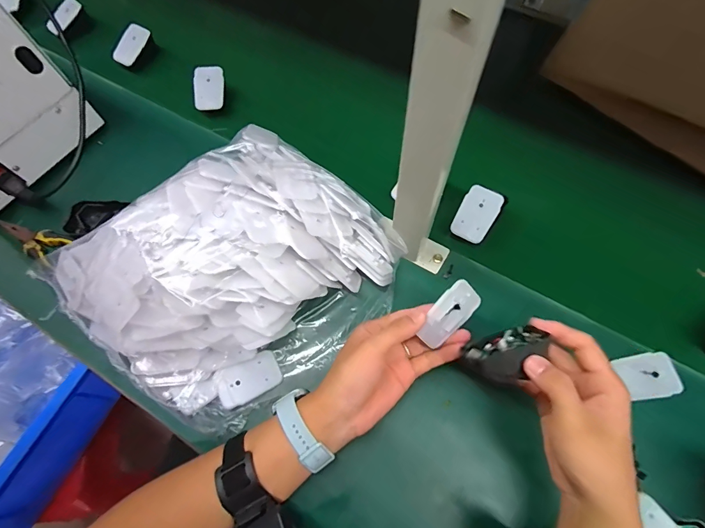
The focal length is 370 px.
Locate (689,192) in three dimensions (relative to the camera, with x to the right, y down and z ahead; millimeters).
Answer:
(503, -107, 559)

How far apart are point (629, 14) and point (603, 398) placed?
0.668m

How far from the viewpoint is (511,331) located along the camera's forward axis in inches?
13.30

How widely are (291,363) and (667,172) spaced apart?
63.4 centimetres

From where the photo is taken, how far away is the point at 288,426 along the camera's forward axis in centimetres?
34.2

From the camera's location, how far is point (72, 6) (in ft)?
2.092

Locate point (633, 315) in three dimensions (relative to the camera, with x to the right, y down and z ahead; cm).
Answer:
(42.8, 7.8, 57.0)

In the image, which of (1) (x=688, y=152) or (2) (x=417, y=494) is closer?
(2) (x=417, y=494)

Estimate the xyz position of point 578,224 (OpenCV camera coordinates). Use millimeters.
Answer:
(398, -69, 659)

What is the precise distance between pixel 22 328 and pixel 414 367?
2.129 ft

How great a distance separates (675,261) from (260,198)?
0.595 meters

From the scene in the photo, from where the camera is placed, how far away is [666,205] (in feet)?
1.883

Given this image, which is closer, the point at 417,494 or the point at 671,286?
the point at 417,494

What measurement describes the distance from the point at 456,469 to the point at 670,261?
45.5cm

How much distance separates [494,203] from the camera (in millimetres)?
464

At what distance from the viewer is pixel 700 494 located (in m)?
0.365

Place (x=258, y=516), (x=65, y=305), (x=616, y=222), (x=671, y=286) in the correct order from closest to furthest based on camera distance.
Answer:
(x=258, y=516), (x=65, y=305), (x=671, y=286), (x=616, y=222)

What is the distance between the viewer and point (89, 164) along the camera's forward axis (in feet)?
1.764

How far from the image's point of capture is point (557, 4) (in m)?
0.624

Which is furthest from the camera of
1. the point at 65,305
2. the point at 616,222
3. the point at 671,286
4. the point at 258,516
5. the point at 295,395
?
the point at 616,222

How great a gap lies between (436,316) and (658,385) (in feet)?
0.851

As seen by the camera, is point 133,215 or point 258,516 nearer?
point 258,516

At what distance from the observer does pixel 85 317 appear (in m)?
0.405
